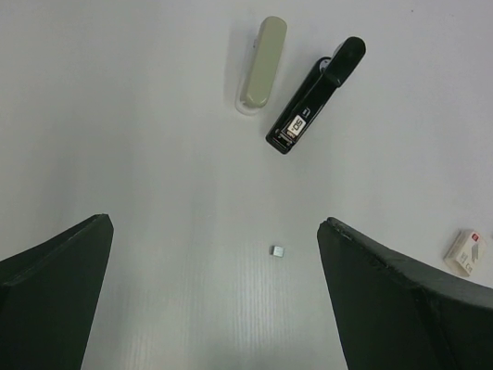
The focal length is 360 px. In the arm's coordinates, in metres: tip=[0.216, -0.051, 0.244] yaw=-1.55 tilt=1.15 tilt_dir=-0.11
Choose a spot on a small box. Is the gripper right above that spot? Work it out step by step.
Small box: pixel (466, 253)
Spot straight below the gripper: (153, 256)
Gap right in the image ≈ 0.383 m
Gap up in the image ≈ 0.008 m
Image right, in the arm's axes = (cos(yaw), sin(yaw)) = (cos(-1.55), sin(-1.55)) = (0.021, -1.000)
Image up, in the arm's axes = (-sin(yaw), cos(yaw)) = (1.000, 0.021)
Move = gap right × image right + gap up × image up = 0.383 × (0.021, -1.000) + 0.008 × (1.000, 0.021) = (0.016, -0.383) m
New position = tip + move = (0.216, -0.051) + (0.016, -0.383) = (0.232, -0.434) m
Length of the move = √(0.016² + (-0.383)²) = 0.383 m
Lined up (within 0.02 m)? 0.383 ≥ 0.02, so no
